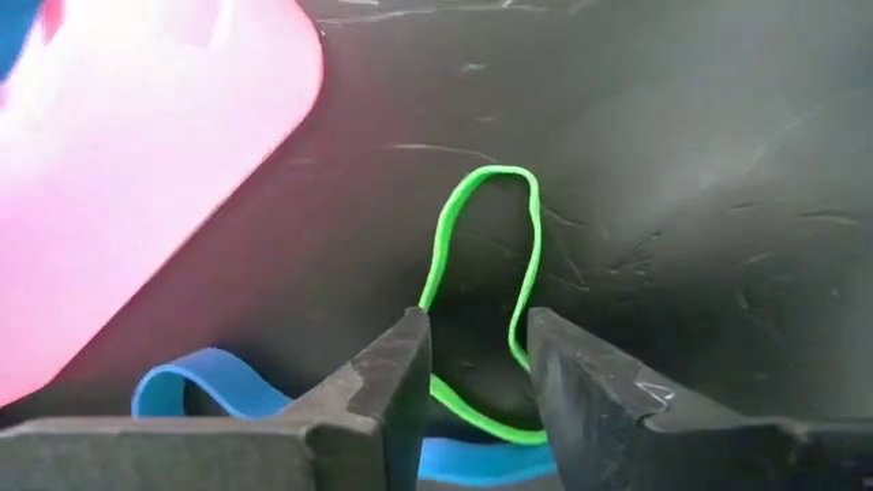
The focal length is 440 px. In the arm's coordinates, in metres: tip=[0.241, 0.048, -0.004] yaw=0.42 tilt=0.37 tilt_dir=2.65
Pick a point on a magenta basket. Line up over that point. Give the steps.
Magenta basket: at (137, 162)
Where the gripper would land: (485, 321)
Error right in the image ≈ -0.107 m
Error up in the image ≈ 0.045 m
Image right, in the arm's axes = (cos(yaw), sin(yaw)) = (cos(0.42), sin(0.42)) = (0.913, 0.408)
Image up, in the arm's axes = (-sin(yaw), cos(yaw)) = (-0.408, 0.913)
Move = error right × image right + error up × image up = -0.107 × (0.913, 0.408) + 0.045 × (-0.408, 0.913) = (-0.116, -0.003) m
Goal = tip + move = (0.241, 0.048) + (-0.116, -0.003) = (0.125, 0.045) m
Length of the move = √((-0.116)² + (-0.003)²) = 0.116 m
Lined up before moving (within 0.02 m)? 0.116 ≥ 0.02, so no
